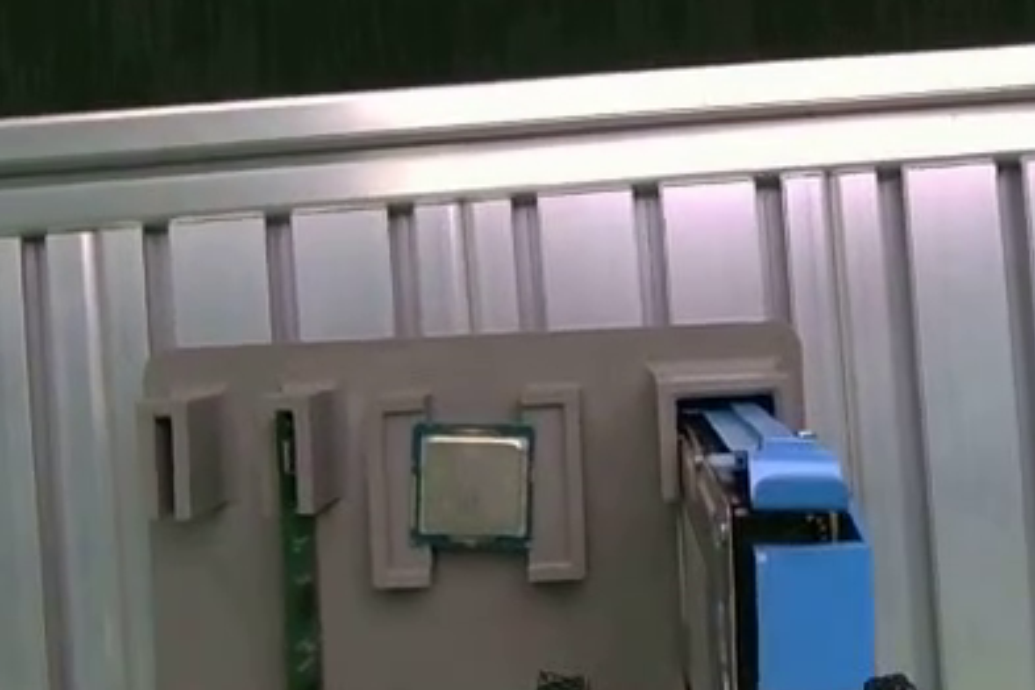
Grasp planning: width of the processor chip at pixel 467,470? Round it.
The processor chip at pixel 467,470 measures 0.03 metres across.
